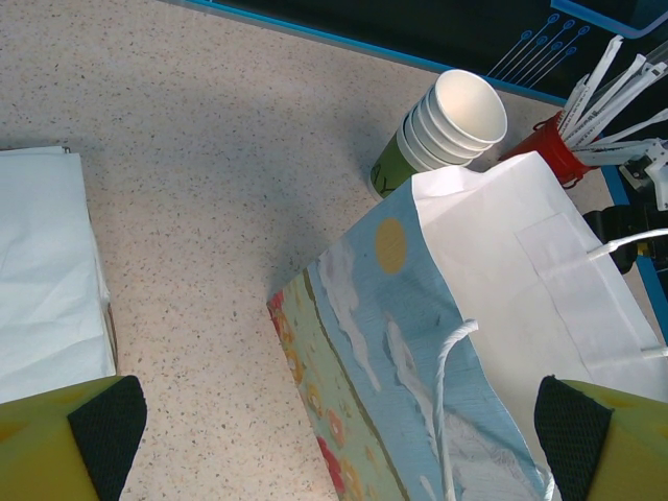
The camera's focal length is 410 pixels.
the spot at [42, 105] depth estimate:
40.9 centimeters
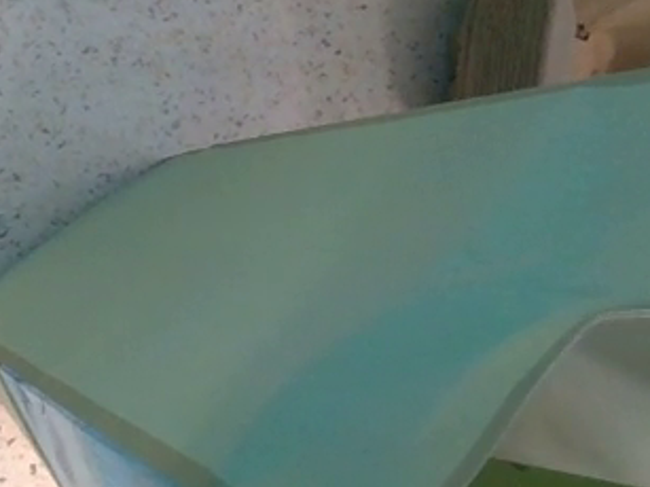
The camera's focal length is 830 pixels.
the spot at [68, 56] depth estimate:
31.4 centimeters
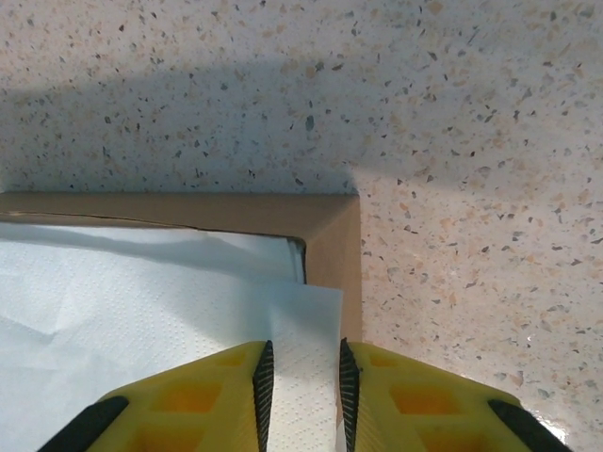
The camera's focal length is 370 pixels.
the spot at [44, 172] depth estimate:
19.2 centimeters
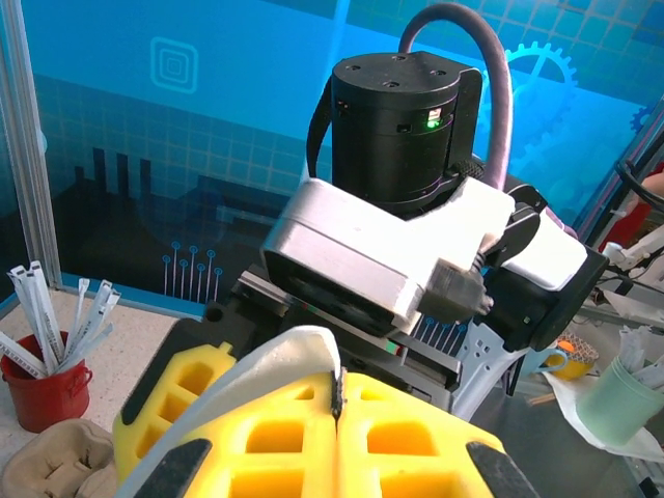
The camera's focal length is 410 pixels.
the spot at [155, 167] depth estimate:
74.0 centimeters
